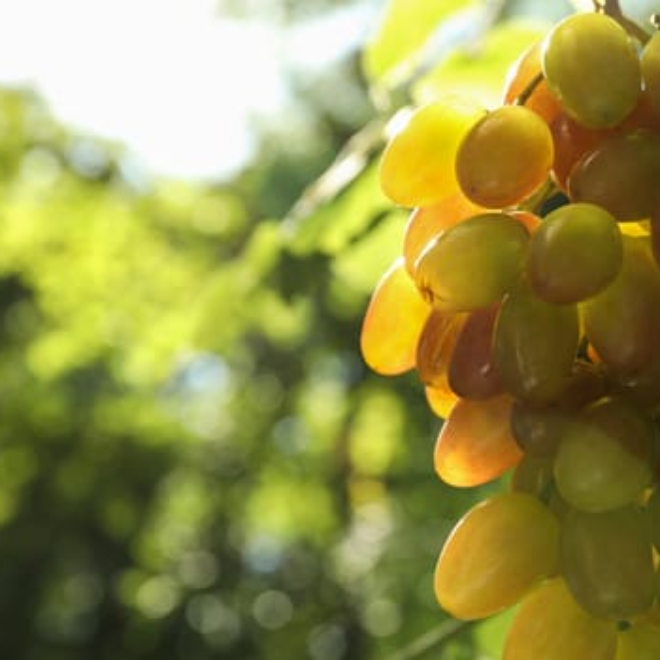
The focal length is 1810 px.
I'm about to grab the yellow grape located at (496,555). How wide is it? -> Best guess: 0.019 m.
Along its longest axis, how long is the yellow grape located at (496,555)? -> Maybe 0.029 m.
What depth does the camera see the green grape located at (628,312) at? -> Estimated at 0.352 m.
